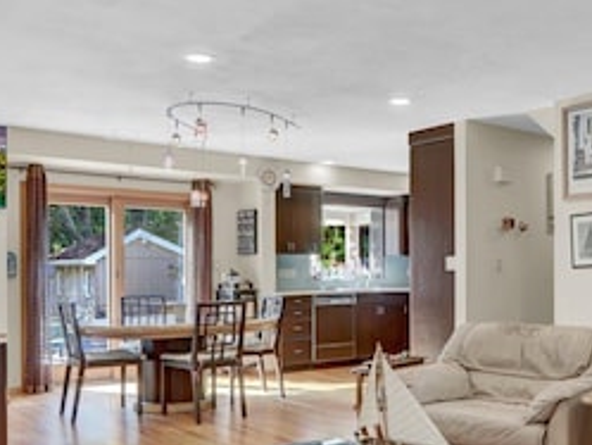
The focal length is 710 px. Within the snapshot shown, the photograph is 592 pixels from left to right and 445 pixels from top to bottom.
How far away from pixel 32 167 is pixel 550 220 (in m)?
4.95

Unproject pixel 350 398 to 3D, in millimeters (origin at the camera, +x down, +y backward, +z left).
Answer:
(1591, -6255, -511)

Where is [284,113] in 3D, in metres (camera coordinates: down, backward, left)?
(-0.87, -5.85, 0.07)

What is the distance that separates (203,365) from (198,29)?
271cm

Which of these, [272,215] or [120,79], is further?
[272,215]

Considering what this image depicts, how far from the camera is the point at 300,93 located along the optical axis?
521cm

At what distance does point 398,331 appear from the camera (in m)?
8.89

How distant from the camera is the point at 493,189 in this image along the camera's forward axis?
6138 mm

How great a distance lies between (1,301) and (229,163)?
8.80ft

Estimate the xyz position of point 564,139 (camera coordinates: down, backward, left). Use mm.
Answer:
(-628, -5275, -2064)

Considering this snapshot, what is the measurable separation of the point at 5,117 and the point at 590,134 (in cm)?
466

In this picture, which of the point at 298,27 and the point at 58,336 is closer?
the point at 298,27

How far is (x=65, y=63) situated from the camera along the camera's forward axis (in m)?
4.52

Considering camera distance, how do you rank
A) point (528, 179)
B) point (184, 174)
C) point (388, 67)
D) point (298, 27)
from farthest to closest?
1. point (184, 174)
2. point (528, 179)
3. point (388, 67)
4. point (298, 27)

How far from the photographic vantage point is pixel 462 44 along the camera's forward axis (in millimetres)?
3939

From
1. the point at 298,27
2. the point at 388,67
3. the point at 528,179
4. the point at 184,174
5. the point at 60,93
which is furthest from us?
the point at 184,174

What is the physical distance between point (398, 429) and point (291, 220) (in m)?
6.06

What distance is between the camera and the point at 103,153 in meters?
7.03

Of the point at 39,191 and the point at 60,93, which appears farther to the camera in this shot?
the point at 39,191

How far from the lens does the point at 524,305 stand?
624 cm

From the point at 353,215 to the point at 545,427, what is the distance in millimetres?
6329

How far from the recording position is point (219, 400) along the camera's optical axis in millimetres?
6226

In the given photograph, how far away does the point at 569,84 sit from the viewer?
4.78 m
